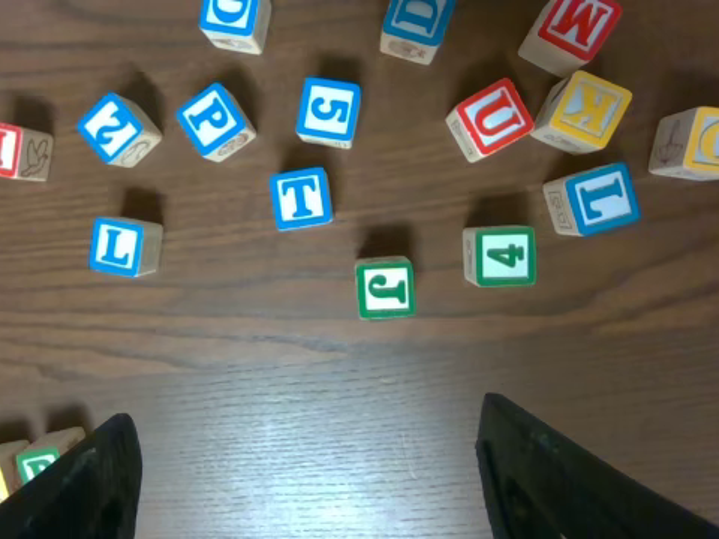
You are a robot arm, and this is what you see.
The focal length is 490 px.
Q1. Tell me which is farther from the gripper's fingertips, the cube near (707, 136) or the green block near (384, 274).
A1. cube

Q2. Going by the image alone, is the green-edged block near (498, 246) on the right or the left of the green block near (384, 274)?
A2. right

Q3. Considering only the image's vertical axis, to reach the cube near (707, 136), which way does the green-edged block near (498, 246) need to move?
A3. up

